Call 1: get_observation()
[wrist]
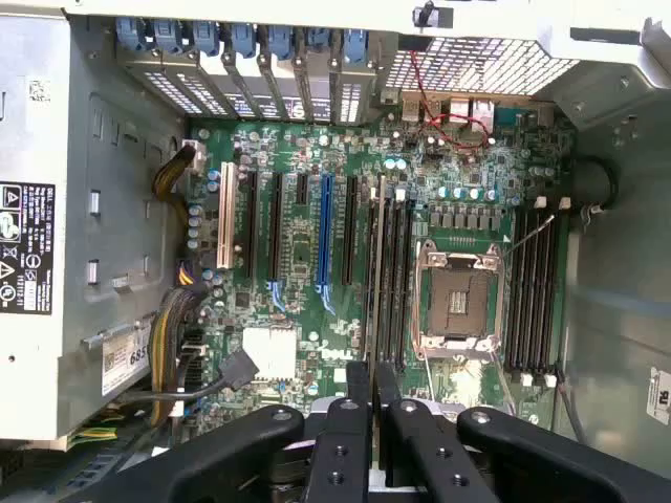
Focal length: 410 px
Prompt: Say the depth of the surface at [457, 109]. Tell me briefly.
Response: About 311 mm from the camera.

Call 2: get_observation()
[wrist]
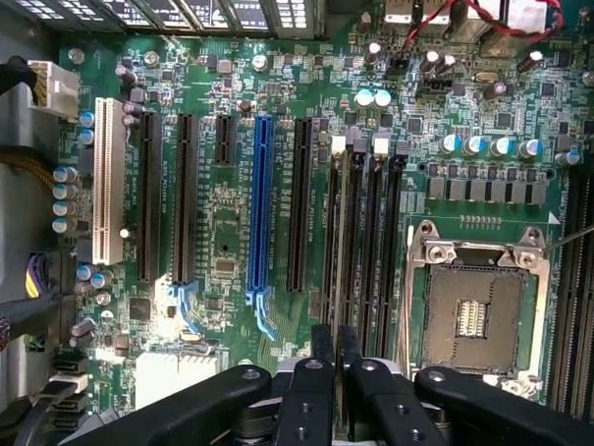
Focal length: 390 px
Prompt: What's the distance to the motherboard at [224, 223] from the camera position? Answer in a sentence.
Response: I'd estimate 209 mm.

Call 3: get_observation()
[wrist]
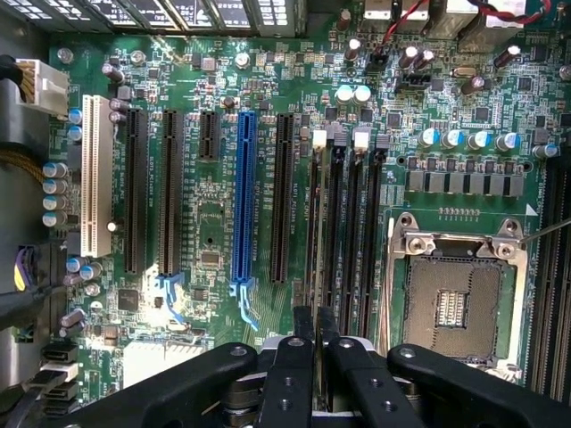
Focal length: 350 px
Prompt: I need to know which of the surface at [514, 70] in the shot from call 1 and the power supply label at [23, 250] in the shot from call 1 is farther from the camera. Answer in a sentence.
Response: The more distant is the surface at [514, 70] in the shot from call 1.

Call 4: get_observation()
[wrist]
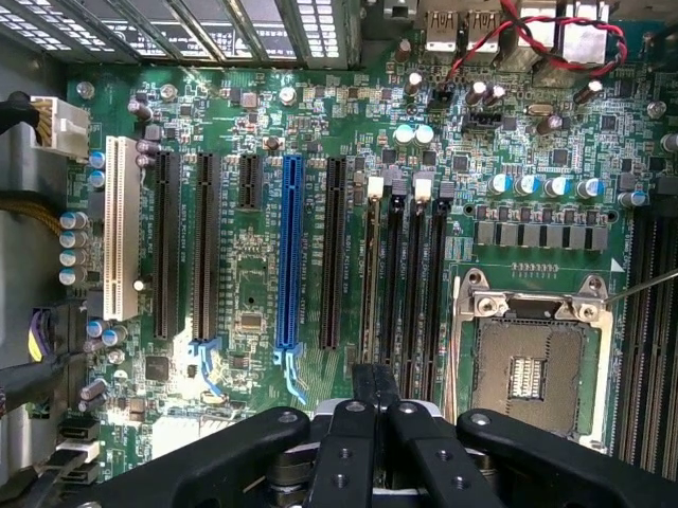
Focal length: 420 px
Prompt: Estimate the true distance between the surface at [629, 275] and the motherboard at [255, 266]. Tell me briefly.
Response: 177 mm

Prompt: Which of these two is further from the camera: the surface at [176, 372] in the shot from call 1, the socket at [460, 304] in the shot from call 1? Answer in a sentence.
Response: The socket at [460, 304] in the shot from call 1 is farther.

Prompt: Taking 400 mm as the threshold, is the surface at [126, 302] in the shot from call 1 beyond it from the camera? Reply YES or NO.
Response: NO

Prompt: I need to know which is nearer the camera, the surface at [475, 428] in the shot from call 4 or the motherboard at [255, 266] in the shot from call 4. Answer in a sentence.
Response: The surface at [475, 428] in the shot from call 4 is in front.

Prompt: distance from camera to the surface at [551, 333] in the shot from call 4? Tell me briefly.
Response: About 196 mm from the camera.

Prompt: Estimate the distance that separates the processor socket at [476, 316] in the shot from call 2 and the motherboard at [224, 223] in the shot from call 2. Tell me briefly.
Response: Estimated: 144 mm.

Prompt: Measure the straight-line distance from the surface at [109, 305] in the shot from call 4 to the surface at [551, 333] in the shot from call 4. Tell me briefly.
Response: Straight line: 207 mm.

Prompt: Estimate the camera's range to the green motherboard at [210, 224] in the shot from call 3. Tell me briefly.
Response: About 195 mm from the camera.

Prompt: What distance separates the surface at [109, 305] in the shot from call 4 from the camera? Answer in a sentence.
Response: It's 191 mm away.

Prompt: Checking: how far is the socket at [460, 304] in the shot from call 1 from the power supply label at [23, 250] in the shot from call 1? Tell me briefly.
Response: ~301 mm

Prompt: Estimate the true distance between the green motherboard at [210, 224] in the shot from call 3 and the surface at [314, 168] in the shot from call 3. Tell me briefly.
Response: Best guess: 65 mm.

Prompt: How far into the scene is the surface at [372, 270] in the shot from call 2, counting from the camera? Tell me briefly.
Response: Somewhere near 204 mm.

